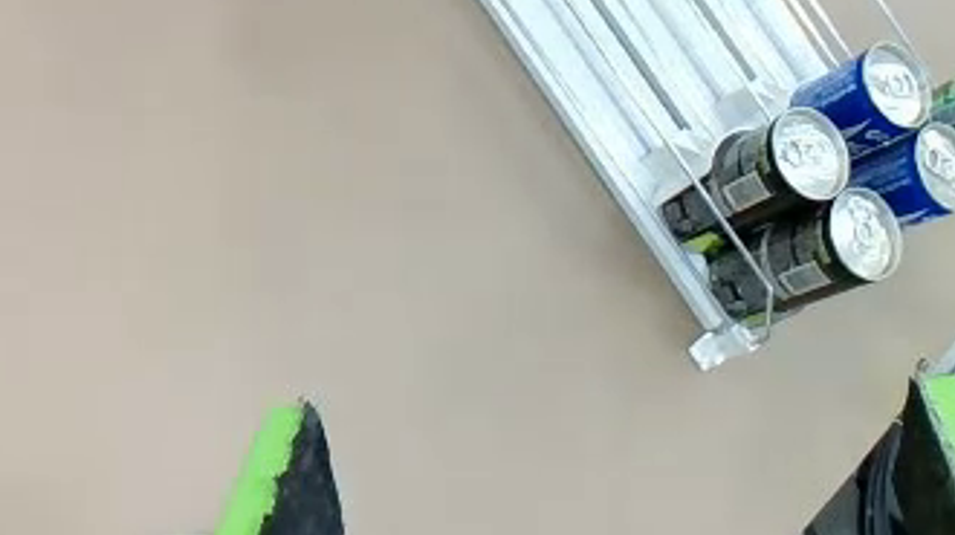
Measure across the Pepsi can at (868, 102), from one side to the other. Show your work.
Physical span ≈ 4.8 cm
Opposite edges: (847, 66), (891, 140)
Span in the image = √((891 - 847)² + (140 - 66)²) = 86 px
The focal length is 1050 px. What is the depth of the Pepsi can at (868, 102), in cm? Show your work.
Depth = focal length · physical span / span in the image = 1050 · 4.8 / 86 = 58.6 cm
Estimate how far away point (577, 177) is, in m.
0.619
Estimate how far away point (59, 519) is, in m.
0.429
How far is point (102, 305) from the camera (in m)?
0.473
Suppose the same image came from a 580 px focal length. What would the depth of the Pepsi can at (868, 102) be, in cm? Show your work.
Depth = focal length · physical span / span in the image = 580 · 4.8 / 86 = 32.4 cm
